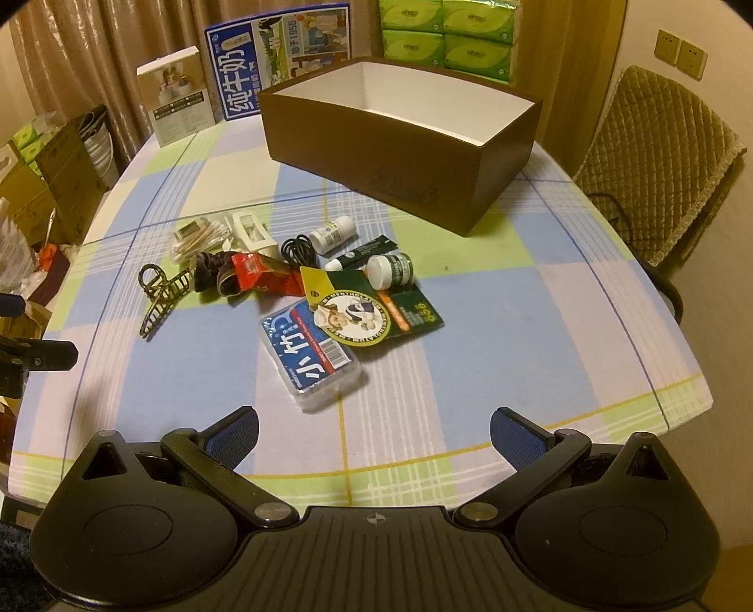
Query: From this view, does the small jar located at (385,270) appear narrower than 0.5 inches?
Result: nope
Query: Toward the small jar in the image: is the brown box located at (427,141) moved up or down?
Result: down
